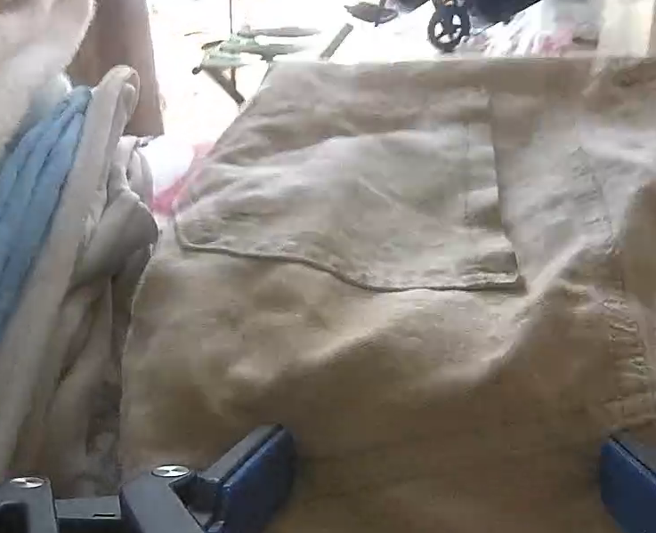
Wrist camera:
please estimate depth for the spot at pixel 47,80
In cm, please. The spot at pixel 47,80 sits about 24.9 centimetres away.
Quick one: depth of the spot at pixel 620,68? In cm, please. It's about 26.3 centimetres away.
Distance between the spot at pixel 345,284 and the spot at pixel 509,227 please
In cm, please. 5.6 centimetres or so.
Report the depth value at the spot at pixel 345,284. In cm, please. Looks like 18.1 centimetres.
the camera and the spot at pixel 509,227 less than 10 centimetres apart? no
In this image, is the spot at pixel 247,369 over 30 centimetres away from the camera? no
